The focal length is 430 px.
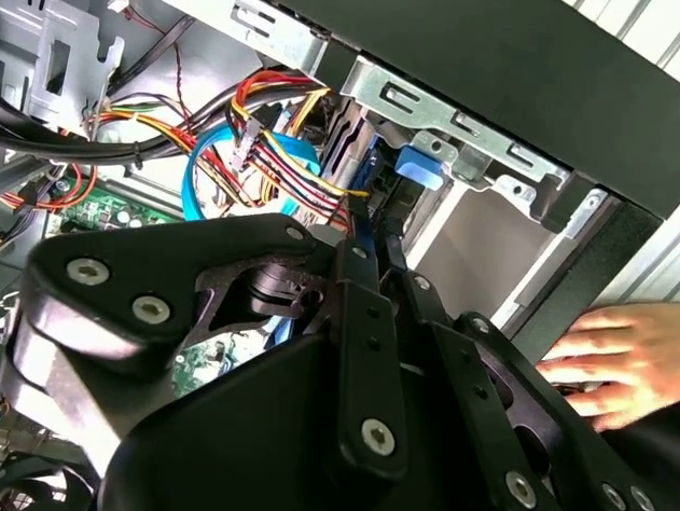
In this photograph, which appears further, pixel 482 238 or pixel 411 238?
pixel 482 238

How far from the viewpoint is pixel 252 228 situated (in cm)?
10.3

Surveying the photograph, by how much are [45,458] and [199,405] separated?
37.1 cm

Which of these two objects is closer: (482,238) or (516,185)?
(516,185)

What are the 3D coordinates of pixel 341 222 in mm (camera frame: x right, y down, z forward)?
(0, -12, 151)

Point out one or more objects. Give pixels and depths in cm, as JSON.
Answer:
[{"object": "disk", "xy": [372, 204], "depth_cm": 16.2}]

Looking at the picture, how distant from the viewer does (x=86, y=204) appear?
290 mm

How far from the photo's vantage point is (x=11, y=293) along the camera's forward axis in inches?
11.78

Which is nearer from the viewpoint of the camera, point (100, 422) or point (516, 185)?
point (100, 422)

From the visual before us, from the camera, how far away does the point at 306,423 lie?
0.228 ft

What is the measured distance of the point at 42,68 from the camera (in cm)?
21.0

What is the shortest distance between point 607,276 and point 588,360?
0.27m

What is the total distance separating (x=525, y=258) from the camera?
18.5cm

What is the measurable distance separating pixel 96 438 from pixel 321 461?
1.34 inches

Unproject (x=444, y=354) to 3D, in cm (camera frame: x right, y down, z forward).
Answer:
(2.2, 2.1, 9.1)

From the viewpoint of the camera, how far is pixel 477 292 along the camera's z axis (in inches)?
8.79

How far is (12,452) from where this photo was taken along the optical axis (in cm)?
32.9

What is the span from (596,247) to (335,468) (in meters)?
0.13
